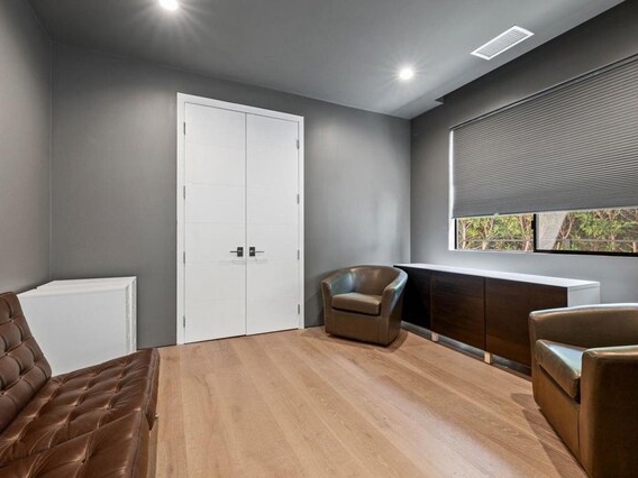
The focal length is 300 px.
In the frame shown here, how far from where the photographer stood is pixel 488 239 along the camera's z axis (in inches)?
144

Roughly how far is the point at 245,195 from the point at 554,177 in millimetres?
3182

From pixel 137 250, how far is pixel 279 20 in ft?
8.29

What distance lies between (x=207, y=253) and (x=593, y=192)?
3.73m

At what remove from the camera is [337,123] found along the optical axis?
163 inches

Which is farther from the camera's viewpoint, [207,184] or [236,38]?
[207,184]

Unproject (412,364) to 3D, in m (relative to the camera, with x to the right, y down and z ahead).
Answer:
(0.88, 1.17, 2.84)

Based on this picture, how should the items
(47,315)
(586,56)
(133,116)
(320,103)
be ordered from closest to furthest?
(47,315) → (586,56) → (133,116) → (320,103)

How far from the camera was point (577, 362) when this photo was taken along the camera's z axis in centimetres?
167

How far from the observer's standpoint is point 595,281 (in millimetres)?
2536

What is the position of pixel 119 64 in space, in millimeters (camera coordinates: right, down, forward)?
(-1994, -1748, 3037)

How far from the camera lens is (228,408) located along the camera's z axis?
6.89 feet

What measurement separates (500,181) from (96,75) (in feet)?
14.2

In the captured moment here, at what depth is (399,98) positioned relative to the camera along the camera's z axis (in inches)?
156

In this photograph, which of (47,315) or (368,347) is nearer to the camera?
(47,315)

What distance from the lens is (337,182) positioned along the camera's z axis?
4.16 meters

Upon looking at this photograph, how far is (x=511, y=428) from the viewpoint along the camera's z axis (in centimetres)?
187

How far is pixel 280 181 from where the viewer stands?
12.4 ft

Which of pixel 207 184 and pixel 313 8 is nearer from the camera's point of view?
pixel 313 8

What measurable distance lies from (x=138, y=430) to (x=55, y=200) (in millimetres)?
2636

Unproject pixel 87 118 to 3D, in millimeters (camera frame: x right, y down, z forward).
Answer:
(-2221, -1157, 2908)

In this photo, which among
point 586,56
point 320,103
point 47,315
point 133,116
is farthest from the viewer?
point 320,103

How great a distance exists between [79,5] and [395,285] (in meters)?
3.71
